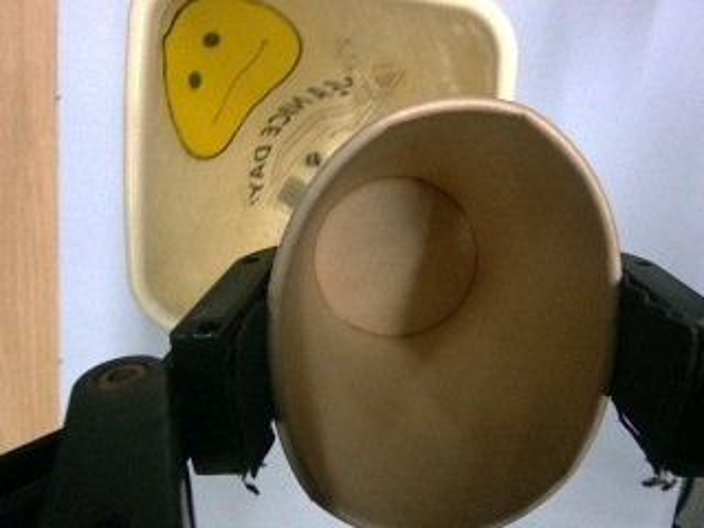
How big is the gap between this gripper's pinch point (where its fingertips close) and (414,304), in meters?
0.049

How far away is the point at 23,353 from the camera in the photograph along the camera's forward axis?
40.3cm

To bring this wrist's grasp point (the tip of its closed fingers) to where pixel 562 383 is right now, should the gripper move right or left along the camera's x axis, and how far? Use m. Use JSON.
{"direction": "right", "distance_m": 0.022}

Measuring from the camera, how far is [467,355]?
0.440ft

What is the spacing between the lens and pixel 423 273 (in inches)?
6.23

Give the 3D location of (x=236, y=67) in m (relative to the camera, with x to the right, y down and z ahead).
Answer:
(-0.058, -0.100, 0.247)

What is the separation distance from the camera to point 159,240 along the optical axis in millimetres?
229

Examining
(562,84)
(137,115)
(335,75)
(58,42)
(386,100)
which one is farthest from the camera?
(58,42)

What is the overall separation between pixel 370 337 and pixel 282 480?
0.934 feet

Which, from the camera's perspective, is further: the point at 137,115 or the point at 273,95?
the point at 273,95

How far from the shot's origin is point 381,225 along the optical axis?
0.504ft

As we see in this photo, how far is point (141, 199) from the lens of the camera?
0.703 ft

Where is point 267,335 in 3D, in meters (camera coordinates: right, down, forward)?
(-0.014, 0.012, 0.082)

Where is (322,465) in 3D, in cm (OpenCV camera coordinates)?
(-0.5, 3.6, 8.6)

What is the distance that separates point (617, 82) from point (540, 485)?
32.2 centimetres

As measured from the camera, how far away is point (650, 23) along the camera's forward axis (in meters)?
0.306

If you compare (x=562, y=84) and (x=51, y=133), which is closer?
(x=562, y=84)

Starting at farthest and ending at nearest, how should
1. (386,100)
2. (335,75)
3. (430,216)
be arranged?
(386,100) → (335,75) → (430,216)

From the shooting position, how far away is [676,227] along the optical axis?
325mm

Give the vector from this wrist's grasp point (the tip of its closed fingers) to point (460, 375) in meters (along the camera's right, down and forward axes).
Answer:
(0.009, 0.023, 0.015)

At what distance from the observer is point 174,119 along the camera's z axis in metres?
0.232

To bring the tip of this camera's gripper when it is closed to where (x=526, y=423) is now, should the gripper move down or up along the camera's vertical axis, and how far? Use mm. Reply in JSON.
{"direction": "down", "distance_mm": 25}

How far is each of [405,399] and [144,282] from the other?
0.145 m

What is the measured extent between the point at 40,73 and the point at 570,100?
386 mm

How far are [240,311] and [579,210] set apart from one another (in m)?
0.062

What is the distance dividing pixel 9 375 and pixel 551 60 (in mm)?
480

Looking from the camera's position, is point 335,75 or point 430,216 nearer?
point 430,216
